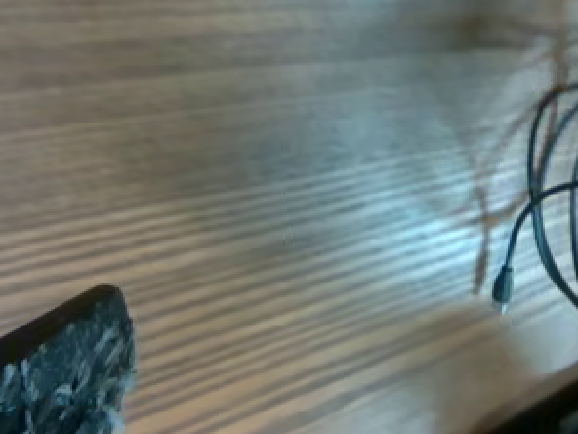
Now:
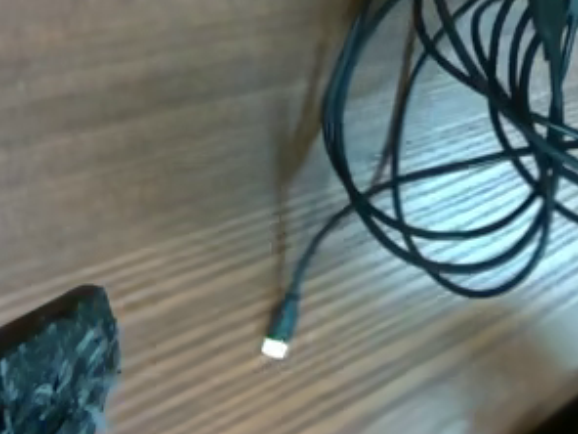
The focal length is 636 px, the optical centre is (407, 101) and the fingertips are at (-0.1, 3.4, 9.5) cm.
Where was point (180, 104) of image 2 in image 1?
[233, 65]
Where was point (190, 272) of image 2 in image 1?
[207, 232]
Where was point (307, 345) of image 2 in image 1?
[304, 318]
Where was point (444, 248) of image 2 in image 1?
[446, 243]
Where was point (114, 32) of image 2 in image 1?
out of view
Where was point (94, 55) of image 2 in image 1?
[160, 5]
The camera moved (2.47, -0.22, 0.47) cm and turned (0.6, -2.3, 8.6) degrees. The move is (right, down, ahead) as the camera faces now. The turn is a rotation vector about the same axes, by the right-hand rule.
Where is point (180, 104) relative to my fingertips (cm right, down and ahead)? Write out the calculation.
Same point in image 1: (233, 65)
Lens distortion: small
Corrected for the turn = (233, 65) rotated by (-0.6, 2.3, -8.6) degrees = (257, 96)
Parallax in x = 257 - 180 = 77 px
Pixels from centre = 257 - 407 = -150 px
Depth = (focal length * move right - pixels from centre * move ahead) / parallax = (636 * 2.47 - (-150) * 0.47) / 77 = (1570.92 - (-70.5)) / 77 = 1641.42 / 77 = 21.3 cm
Right of the camera = (x - centre x) * depth / focal length = (180 - 407) * 21.3 / 636 = -7.6 cm
Down from the camera = (y - centre y) * depth / focal length = (104 - 101) * 21.3 / 636 = 0.1 cm
From the fingertips = (right, down, depth) - fingertips = (-7.6, 0.1, 21.3) - (-0.1, 3.4, 9.5) = (-7.5, -3.3, 11.8) cm
Would the fingertips close on that exact spot? no
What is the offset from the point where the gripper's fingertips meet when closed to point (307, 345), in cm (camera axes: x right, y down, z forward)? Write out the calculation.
Same point in image 1: (304, 318)
Lens distortion: small
Corrected for the turn = (304, 318) rotated by (-0.6, 2.3, -8.6) degrees = (364, 335)
Parallax in x = 364 - 307 = 57 px
Pixels from centre = 364 - 407 = -43 px
Depth = (focal length * move right - pixels from centre * move ahead) / parallax = (636 * 2.47 - (-43) * 0.47) / 57 = (1570.92 - (-20.21)) / 57 = 1591.13 / 57 = 27.9 cm
Right of the camera = (x - centre x) * depth / focal length = (307 - 407) * 27.9 / 636 = -4.4 cm
Down from the camera = (y - centre y) * depth / focal length = (345 - 101) * 27.9 / 636 = 10.7 cm
From the fingertips = (right, down, depth) - fingertips = (-4.4, 10.7, 27.9) - (-0.1, 3.4, 9.5) = (-4.3, 7.3, 18.4) cm
Would the fingertips close on that exact spot? no
